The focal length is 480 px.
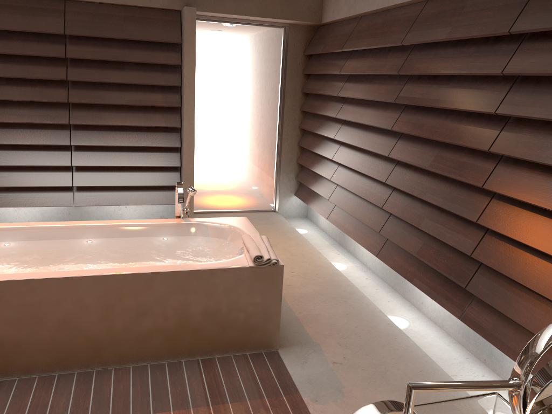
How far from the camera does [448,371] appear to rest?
8.69 ft

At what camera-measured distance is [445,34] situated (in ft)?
9.04

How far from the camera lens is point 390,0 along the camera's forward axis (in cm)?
346

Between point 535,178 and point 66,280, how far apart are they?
87.5 inches

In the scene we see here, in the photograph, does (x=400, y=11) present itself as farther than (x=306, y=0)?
No

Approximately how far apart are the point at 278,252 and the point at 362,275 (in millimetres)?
733

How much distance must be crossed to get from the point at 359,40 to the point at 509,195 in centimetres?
205

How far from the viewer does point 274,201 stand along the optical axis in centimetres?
537

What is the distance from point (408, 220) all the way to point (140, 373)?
1.88 meters

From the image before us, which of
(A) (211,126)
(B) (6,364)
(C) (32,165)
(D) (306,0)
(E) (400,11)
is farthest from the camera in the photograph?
(A) (211,126)

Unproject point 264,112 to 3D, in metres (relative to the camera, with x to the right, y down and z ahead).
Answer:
(-0.12, -1.00, 5.09)

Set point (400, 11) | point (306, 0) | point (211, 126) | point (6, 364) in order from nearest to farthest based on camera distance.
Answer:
1. point (6, 364)
2. point (400, 11)
3. point (306, 0)
4. point (211, 126)

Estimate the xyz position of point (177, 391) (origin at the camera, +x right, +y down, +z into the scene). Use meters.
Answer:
(-0.46, 0.86, 2.23)

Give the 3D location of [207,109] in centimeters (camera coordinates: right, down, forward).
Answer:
(-70, -100, 491)

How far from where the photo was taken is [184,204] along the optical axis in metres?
4.55

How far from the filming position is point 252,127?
16.7 ft

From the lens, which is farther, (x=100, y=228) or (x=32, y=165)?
(x=32, y=165)

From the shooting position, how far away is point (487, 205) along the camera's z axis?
2.52 metres

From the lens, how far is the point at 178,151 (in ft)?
15.3

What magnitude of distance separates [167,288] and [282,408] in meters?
0.79

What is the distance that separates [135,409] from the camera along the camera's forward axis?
2.09 metres

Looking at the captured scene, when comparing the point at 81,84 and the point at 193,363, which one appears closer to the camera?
the point at 193,363

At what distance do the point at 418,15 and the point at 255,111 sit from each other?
2226 millimetres
